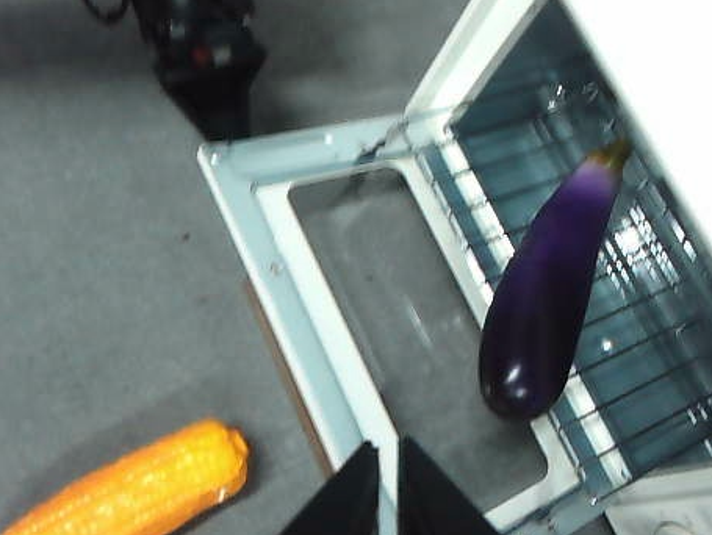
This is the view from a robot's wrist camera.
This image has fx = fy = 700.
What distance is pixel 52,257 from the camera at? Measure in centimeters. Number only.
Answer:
42.1
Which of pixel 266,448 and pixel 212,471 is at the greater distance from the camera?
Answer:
pixel 266,448
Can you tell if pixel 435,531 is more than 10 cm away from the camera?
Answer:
nope
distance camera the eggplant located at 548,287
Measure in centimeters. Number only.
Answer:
37.7
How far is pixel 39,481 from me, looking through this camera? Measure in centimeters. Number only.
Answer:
37.3
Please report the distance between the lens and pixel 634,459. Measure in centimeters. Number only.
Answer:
40.4
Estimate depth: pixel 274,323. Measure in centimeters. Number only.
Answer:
35.5
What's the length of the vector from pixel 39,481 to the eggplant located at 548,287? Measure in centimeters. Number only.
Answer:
28.7
